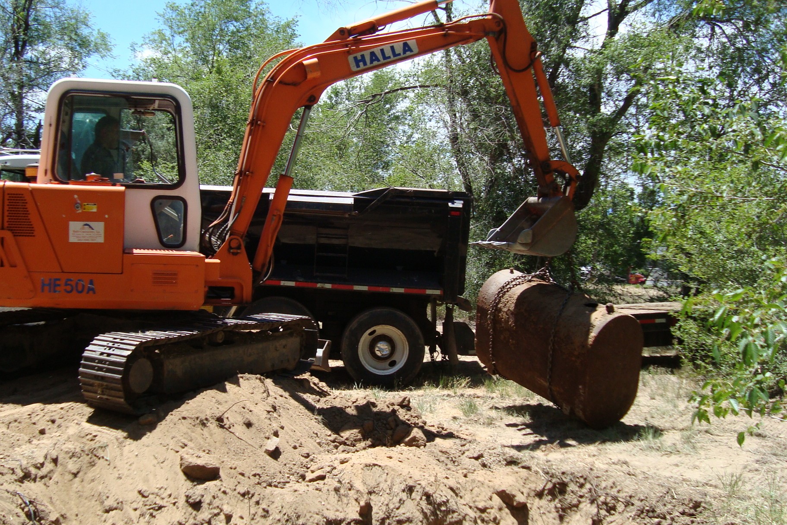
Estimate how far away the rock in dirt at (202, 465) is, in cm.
432.0
